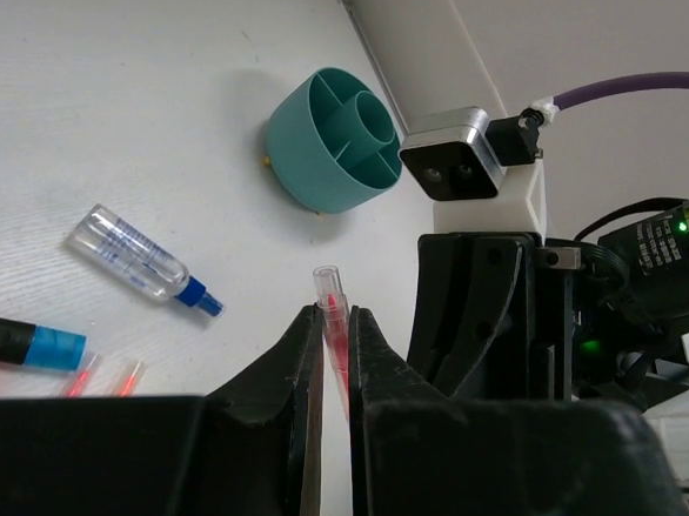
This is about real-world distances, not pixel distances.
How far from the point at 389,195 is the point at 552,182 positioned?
264 millimetres

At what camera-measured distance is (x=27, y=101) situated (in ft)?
1.20

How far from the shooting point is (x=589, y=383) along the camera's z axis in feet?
0.92

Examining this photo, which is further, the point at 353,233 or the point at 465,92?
the point at 465,92

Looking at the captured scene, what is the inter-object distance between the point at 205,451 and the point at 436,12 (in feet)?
2.74

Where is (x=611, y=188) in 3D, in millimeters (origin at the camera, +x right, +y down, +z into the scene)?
(396, -103, 666)

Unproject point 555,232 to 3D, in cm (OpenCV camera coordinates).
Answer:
(34.3, -4.2, 73.6)

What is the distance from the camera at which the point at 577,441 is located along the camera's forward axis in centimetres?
3.1

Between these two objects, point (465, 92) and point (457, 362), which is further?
point (465, 92)

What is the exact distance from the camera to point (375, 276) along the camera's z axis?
0.60 metres

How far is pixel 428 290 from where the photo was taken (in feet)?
0.71

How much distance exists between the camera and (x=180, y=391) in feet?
1.24

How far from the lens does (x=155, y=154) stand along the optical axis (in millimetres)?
431

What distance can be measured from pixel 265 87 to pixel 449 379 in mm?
479

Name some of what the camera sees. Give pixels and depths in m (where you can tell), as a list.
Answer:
- teal bowl (321, 154): 0.459 m
- clear tube (145, 259)

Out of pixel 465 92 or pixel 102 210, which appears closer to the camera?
pixel 102 210

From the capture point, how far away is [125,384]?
343 mm

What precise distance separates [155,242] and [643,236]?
0.36m
